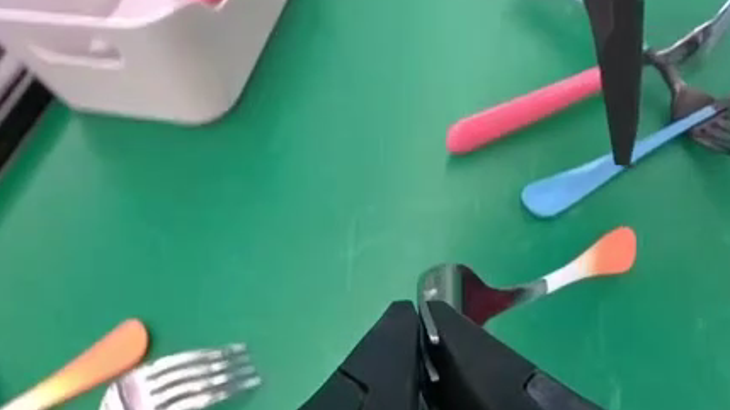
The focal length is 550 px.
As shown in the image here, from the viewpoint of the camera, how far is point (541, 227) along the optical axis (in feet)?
0.88

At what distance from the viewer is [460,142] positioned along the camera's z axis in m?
0.29

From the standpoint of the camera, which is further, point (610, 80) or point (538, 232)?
point (538, 232)

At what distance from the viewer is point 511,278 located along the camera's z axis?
0.838ft

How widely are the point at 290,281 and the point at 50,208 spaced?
15.5 cm

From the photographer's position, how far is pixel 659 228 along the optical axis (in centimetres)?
25.9

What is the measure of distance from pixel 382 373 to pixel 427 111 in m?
0.26

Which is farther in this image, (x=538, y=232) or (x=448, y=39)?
(x=448, y=39)

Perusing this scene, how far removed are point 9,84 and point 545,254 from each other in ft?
1.11

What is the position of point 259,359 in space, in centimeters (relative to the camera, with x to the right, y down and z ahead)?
(-4.8, 7.1, 25.0)

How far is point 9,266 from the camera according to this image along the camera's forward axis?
0.30 m

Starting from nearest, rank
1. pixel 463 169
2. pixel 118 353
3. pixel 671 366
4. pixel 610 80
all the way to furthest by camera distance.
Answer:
1. pixel 610 80
2. pixel 671 366
3. pixel 118 353
4. pixel 463 169

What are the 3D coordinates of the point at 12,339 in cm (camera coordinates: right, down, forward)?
(-17.7, 6.8, 27.4)

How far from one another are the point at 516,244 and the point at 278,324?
120 millimetres

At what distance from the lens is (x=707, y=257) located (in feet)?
0.81

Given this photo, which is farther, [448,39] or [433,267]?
[448,39]

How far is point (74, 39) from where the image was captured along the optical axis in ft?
0.94

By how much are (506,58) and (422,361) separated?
0.913 ft

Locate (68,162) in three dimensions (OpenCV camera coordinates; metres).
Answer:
(-0.178, -0.025, 0.333)

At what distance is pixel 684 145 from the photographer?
0.925 feet

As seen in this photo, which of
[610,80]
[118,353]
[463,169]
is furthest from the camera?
[463,169]

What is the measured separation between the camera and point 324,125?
1.056ft

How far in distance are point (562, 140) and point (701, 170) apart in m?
0.07
